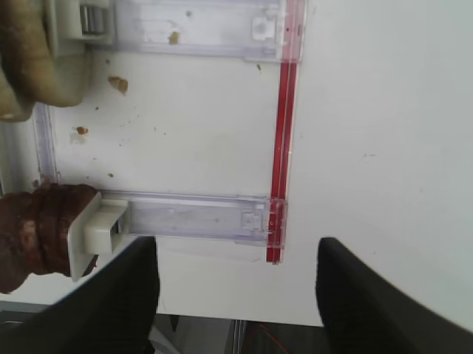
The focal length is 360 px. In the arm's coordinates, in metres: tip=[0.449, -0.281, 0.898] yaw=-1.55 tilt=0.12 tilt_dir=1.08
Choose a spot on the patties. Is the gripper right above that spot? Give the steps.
Patties: pixel (37, 233)
Spot straight below the gripper: (258, 153)
Offset right in the picture ≈ -0.125 m
Offset up in the picture ≈ -0.036 m
Picture right, in the arm's axes = (cos(yaw), sin(yaw)) = (cos(-1.55), sin(-1.55)) = (0.021, -1.000)
Picture up, in the arm's axes = (-sin(yaw), cos(yaw)) = (1.000, 0.021)
Move = offset right * picture right + offset up * picture up = -0.125 * (0.021, -1.000) + (-0.036) * (1.000, 0.021) = (-0.039, 0.124) m
New position = tip + move = (0.449, -0.281) + (-0.039, 0.124) = (0.410, -0.157) m
Distance to move = sqrt((-0.039)^2 + 0.124^2) = 0.130 m
Lined up (within 0.02 m)? 0.130 >= 0.02, so no
